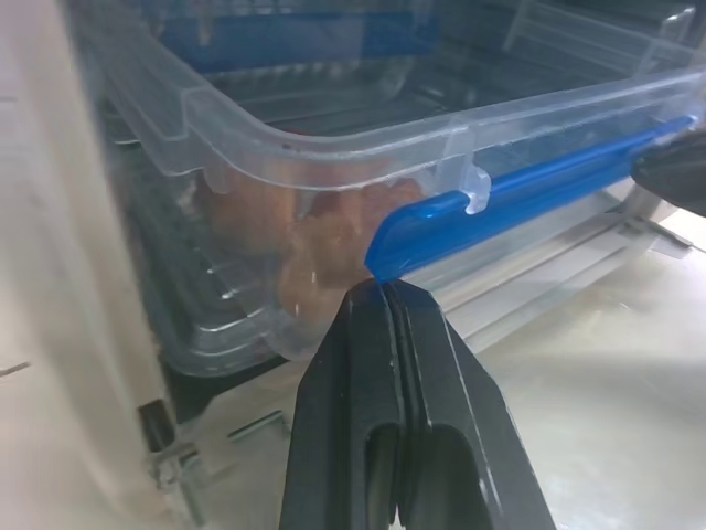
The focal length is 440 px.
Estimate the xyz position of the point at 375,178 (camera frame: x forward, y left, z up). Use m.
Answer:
(0.086, -0.004, 0.017)

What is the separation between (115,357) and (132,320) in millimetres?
13

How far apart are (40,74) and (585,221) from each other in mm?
222

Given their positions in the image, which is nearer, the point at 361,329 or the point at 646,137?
the point at 361,329

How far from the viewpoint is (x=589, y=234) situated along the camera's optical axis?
214 millimetres

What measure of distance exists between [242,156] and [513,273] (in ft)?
0.47

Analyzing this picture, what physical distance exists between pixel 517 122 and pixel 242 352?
0.327ft

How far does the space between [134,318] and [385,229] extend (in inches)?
2.25

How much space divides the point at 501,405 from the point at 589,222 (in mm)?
187

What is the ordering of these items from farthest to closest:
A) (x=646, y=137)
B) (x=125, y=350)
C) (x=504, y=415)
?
(x=646, y=137), (x=125, y=350), (x=504, y=415)

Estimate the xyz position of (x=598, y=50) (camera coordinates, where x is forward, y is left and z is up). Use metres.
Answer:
(0.223, -0.128, 0.113)

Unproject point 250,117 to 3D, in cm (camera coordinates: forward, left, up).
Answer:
(8.5, 2.0, 2.9)

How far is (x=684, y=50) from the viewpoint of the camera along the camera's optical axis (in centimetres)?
19.0

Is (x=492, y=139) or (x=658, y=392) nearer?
(x=492, y=139)

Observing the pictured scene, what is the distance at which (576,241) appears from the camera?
21.0 cm

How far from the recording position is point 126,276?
0.283ft

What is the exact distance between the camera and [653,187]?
151mm

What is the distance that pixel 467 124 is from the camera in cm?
9.3

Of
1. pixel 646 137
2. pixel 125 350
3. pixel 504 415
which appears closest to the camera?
pixel 504 415

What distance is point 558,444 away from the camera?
0.17 metres

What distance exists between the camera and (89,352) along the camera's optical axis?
0.326ft

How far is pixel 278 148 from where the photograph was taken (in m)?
0.08
